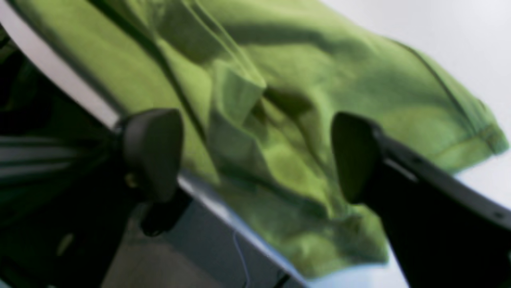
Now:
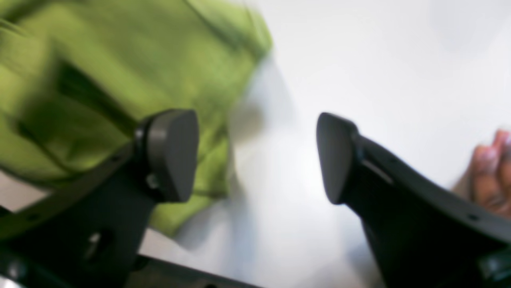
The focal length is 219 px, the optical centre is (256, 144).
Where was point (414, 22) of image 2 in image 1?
out of view
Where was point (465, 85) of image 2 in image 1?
out of view
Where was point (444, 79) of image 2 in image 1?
out of view
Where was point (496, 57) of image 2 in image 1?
out of view
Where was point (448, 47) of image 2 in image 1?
out of view
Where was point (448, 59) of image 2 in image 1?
out of view
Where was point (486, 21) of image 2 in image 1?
out of view
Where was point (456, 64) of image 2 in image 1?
out of view
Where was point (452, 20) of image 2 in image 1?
out of view
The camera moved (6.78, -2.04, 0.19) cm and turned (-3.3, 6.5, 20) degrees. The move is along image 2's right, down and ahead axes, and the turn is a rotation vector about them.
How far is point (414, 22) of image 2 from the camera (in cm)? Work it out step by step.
Same point in image 1: out of view, so can't triangulate
Depth by eye ≈ 16.9 cm
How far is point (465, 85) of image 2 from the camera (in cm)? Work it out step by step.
Same point in image 1: out of view, so can't triangulate
Depth by eye ≈ 18.1 cm
